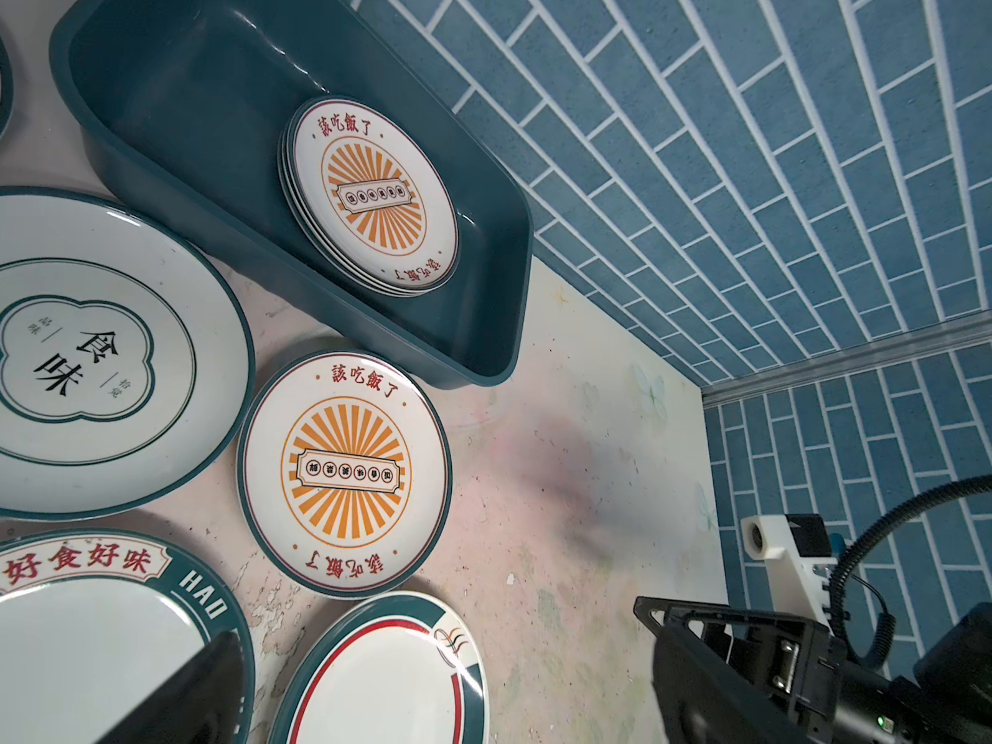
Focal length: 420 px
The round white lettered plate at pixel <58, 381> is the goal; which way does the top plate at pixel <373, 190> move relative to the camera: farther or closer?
Closer

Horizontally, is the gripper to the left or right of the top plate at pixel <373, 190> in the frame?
Right

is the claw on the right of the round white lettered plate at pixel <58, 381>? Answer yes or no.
Yes

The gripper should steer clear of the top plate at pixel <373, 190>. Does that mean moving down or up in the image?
Down

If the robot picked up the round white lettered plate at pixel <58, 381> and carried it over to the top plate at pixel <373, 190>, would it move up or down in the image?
Up

